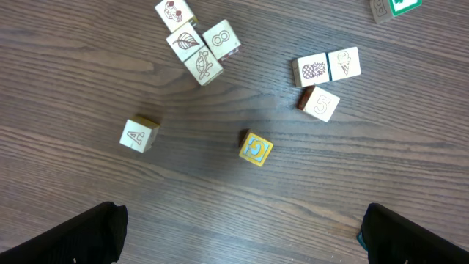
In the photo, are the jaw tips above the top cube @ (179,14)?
No.
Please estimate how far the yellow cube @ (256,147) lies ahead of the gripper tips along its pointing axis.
Approx. 160 mm.
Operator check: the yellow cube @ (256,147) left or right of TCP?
It's right for the yellow cube @ (256,147).
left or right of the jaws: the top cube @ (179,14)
That's left.
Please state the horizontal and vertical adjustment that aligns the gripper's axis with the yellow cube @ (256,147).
Move the gripper 24 mm right and 59 mm down.
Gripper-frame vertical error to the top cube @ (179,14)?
Target offset 74 mm up.
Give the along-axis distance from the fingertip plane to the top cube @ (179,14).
About 201 mm, forward only.
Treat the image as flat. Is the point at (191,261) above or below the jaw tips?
In the image, the point at (191,261) is below the jaw tips.
